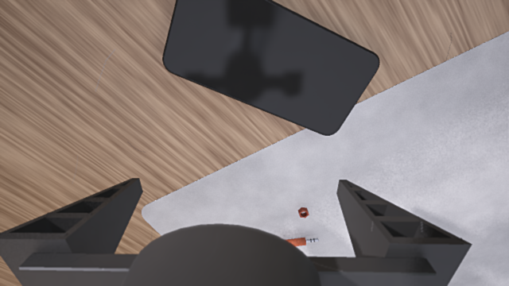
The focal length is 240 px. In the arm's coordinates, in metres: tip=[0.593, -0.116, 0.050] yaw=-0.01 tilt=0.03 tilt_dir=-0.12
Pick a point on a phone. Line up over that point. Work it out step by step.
Phone: at (270, 59)
Where the gripper would land: (243, 119)
Error right in the image ≈ 0.021 m
Error up in the image ≈ 0.049 m
Image right, in the arm's axes = (cos(yaw), sin(yaw)) = (cos(-0.01), sin(-0.01)) = (1.000, -0.010)
Image up, in the arm's axes = (-sin(yaw), cos(yaw)) = (0.010, 1.000)
Move = error right × image right + error up × image up = 0.021 × (1.000, -0.010) + 0.049 × (0.010, 1.000) = (0.021, 0.049) m
Goal = tip + move = (0.593, -0.116) + (0.021, 0.049) = (0.614, -0.067) m
Distance to move = √(0.021² + 0.049²) = 0.053 m
Lined up before moving (within 0.02 m)? 0.053 ≥ 0.02, so no
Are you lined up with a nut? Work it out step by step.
Nut: at (301, 214)
Where the gripper would land: (243, 119)
Error right in the image ≈ 0.059 m
Error up in the image ≈ -0.106 m
Image right, in the arm's axes = (cos(yaw), sin(yaw)) = (cos(-0.01), sin(-0.01)) = (1.000, -0.010)
Image up, in the arm's axes = (-sin(yaw), cos(yaw)) = (0.010, 1.000)
Move = error right × image right + error up × image up = 0.059 × (1.000, -0.010) + (-0.106) × (0.010, 1.000) = (0.058, -0.107) m
Goal = tip + move = (0.593, -0.116) + (0.058, -0.107) = (0.651, -0.223) m
Distance to move = √(0.058² + (-0.107)²) = 0.122 m
Lined up (within 0.02 m)? 0.122 ≥ 0.02, so no
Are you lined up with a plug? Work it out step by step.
Plug: at (301, 241)
Where the gripper would land: (243, 119)
Error right in the image ≈ 0.060 m
Error up in the image ≈ -0.141 m
Image right, in the arm's axes = (cos(yaw), sin(yaw)) = (cos(-0.01), sin(-0.01)) = (1.000, -0.010)
Image up, in the arm's axes = (-sin(yaw), cos(yaw)) = (0.010, 1.000)
Move = error right × image right + error up × image up = 0.060 × (1.000, -0.010) + (-0.141) × (0.010, 1.000) = (0.059, -0.142) m
Goal = tip + move = (0.593, -0.116) + (0.059, -0.142) = (0.652, -0.258) m
Distance to move = √(0.059² + (-0.142)²) = 0.154 m
Lined up (within 0.02 m)? 0.154 ≥ 0.02, so no
